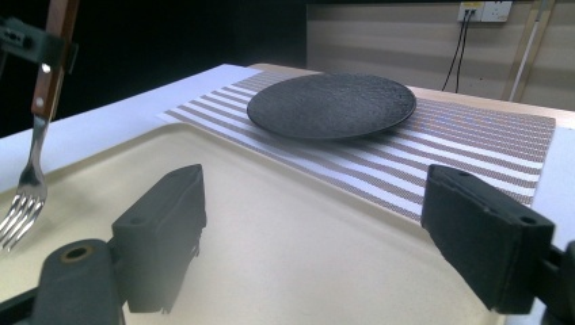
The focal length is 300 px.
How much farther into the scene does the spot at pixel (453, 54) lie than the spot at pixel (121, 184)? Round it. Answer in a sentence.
The range offset of the spot at pixel (453, 54) beyond the spot at pixel (121, 184) is 100cm.

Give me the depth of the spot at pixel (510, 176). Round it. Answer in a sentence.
The estimated depth of the spot at pixel (510, 176) from the camera is 25cm.

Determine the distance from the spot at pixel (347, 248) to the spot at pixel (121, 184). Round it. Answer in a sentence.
The spot at pixel (347, 248) and the spot at pixel (121, 184) sit about 23cm from each other.

